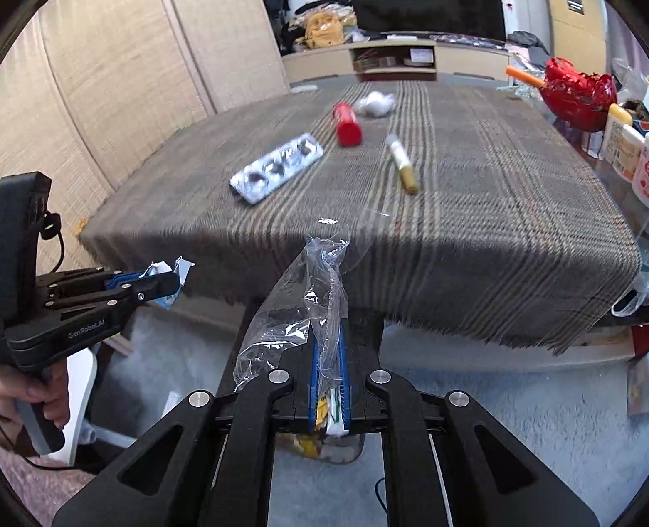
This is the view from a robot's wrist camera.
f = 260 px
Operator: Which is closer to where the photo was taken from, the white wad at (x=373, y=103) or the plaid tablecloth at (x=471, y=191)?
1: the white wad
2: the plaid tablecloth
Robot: 2
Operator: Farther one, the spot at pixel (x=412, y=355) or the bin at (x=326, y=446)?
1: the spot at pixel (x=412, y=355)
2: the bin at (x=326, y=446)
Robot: 1
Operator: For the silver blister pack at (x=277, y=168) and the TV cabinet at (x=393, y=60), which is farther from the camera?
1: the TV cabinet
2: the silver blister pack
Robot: 1
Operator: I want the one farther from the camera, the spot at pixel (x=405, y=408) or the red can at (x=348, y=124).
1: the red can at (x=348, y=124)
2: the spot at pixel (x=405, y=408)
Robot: 1
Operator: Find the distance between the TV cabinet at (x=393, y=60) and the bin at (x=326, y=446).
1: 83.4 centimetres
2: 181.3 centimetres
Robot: 2
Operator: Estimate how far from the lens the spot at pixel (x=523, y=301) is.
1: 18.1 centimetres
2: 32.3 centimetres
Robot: 1
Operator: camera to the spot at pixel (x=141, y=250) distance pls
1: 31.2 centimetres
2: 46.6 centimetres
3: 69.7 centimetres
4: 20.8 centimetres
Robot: 1
